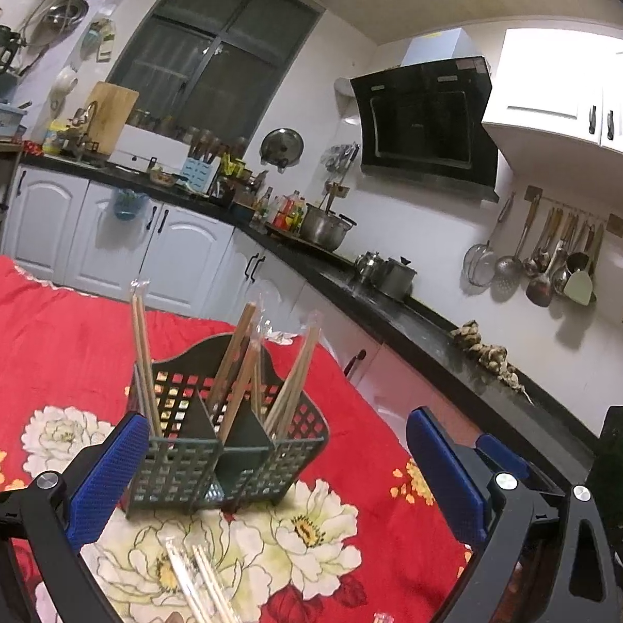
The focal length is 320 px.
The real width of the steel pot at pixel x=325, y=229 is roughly 20.8 centimetres.
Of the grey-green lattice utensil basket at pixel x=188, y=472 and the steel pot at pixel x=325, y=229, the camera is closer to the grey-green lattice utensil basket.
